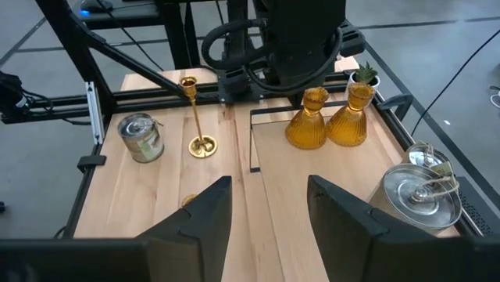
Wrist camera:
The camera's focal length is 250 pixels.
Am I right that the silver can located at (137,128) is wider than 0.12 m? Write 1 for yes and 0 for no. 0
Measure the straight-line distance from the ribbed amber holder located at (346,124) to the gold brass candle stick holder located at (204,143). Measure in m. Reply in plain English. ~0.33 m
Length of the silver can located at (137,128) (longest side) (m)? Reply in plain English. I'd guess 0.11 m.
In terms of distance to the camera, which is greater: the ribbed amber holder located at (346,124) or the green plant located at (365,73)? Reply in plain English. That's the green plant.
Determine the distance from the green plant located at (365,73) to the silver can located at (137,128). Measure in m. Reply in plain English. About 0.57 m.
